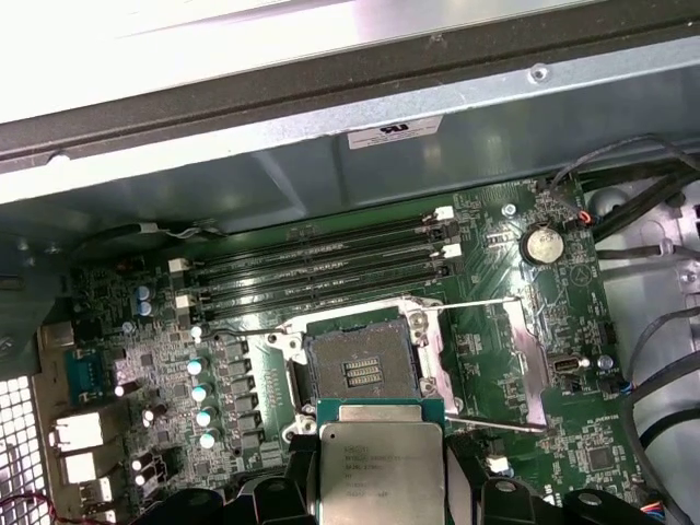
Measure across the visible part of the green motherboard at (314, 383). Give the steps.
Actual span ≈ 27.7 cm
Opposite edges: (131, 414), (613, 334)
Span in pixels = √((613 − 131)² + (414 − 334)²) = 489 px
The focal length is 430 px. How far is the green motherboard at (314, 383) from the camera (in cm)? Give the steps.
Depth = focal length × actual span / span in pixels = 430 × 27.7 / 489 = 24.4 cm
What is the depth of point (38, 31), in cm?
28.4
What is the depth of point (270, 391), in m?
0.246
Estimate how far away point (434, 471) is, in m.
0.138
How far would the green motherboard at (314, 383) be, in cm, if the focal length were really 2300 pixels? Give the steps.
Depth = focal length × actual span / span in pixels = 2300 × 27.7 / 489 = 130.3 cm
